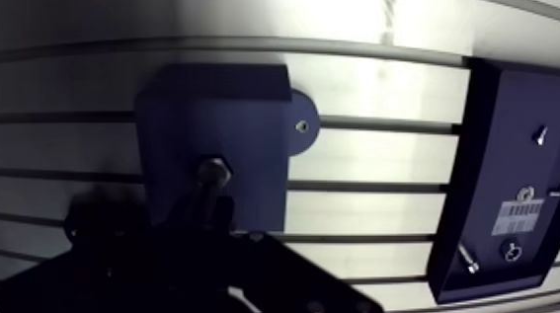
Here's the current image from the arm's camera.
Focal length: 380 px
The estimated depth of the surface at 273,125 from the camera is 6.8 inches.
Relative to the camera, the surface at 317,244 sits at a depth of 11.7 inches.
Of the surface at 273,40 and the surface at 213,201, the one farther from the camera is the surface at 273,40.
The surface at 57,125 and the surface at 169,39 sit about 4.3 inches from each other.
